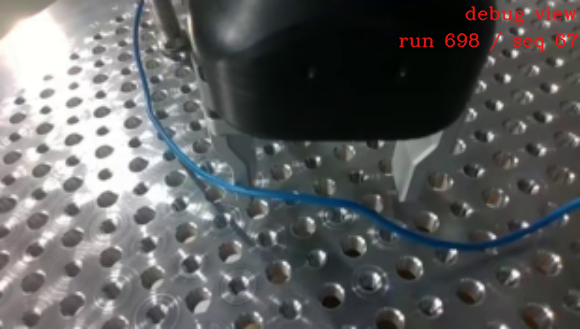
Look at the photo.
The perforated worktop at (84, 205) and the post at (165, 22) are 10.8 centimetres apart.
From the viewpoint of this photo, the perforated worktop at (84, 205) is 17.3 centimetres away.
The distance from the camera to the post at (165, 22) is 22.2 centimetres.
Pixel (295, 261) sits 14.9 centimetres from the camera.
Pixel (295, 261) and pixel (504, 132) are 10.3 centimetres apart.
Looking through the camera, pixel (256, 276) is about 14.6 centimetres away.
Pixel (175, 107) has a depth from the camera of 20.5 centimetres.
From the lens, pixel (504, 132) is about 17.4 centimetres away.
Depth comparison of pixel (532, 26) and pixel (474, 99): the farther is pixel (532, 26).
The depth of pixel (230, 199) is 16.8 centimetres.
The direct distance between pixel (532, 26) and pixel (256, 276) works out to 19.1 centimetres.
